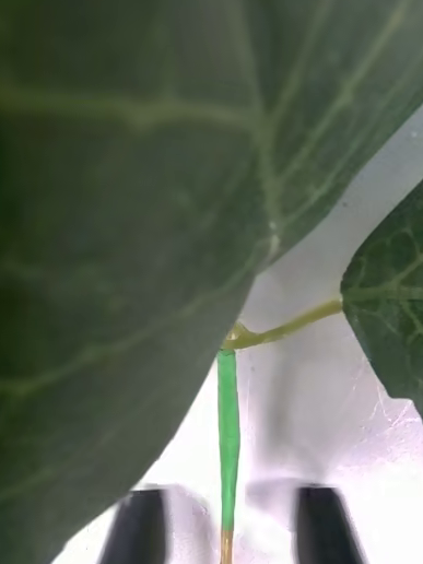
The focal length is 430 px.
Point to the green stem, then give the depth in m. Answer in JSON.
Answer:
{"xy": [228, 430], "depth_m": 0.096}

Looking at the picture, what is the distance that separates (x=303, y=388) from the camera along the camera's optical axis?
9.2cm

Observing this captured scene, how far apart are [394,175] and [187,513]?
0.090 meters

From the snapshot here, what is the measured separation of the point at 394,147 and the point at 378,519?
83 millimetres

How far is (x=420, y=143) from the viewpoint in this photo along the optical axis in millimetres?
77

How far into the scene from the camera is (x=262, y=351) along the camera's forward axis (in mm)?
91

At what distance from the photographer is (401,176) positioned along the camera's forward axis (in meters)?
0.079

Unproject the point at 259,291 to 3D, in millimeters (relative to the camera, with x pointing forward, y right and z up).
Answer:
(89, 10, -2)

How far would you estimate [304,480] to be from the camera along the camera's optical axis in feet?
0.322

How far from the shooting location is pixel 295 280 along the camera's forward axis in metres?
0.087

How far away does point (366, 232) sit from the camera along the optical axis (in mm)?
83

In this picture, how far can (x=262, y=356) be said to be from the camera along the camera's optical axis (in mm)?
92

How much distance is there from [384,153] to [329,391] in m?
0.050

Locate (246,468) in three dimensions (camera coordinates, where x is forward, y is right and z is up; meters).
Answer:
(0.099, 0.008, -0.044)
